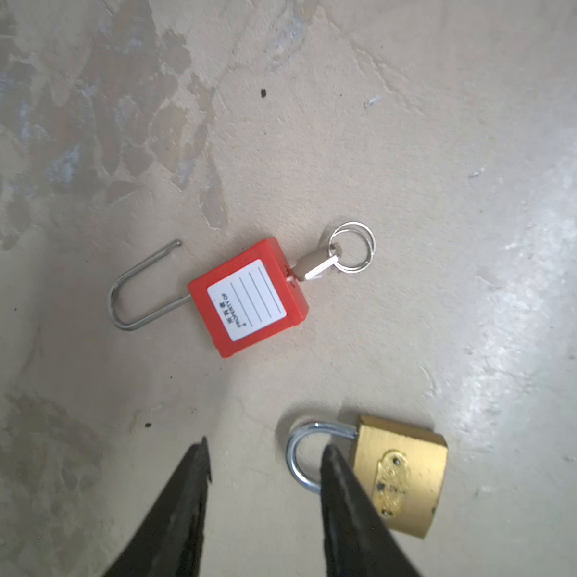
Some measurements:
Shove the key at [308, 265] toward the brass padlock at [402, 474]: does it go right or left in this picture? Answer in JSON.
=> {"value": "right"}
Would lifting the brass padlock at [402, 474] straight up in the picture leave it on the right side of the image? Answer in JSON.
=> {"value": "yes"}
